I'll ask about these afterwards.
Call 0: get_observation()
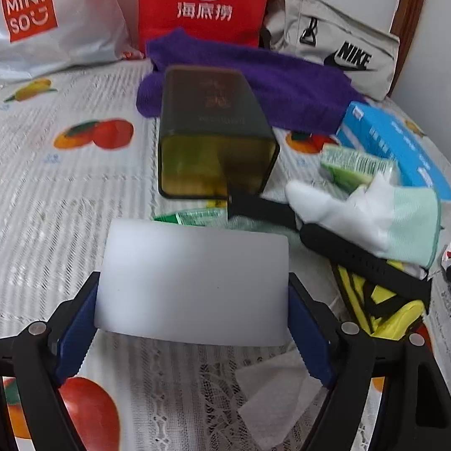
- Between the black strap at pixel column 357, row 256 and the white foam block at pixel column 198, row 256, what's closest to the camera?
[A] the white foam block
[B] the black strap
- A
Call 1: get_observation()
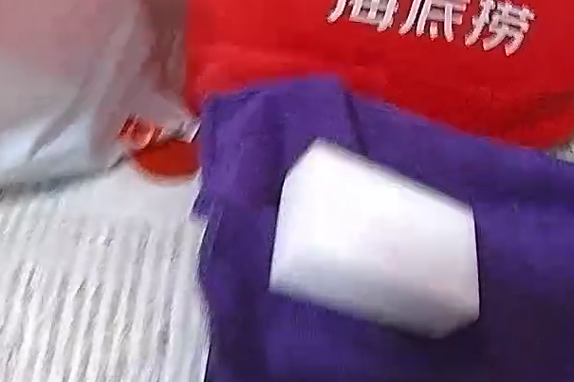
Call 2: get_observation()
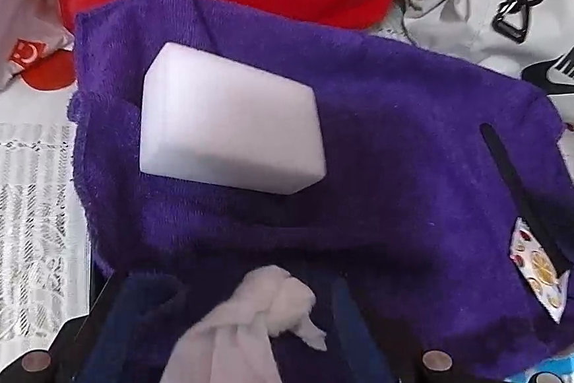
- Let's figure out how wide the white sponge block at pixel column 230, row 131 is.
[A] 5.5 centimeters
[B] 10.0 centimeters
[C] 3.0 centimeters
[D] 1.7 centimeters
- A
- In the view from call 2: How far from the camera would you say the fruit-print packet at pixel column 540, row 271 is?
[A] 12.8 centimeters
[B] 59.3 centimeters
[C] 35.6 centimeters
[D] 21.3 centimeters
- D
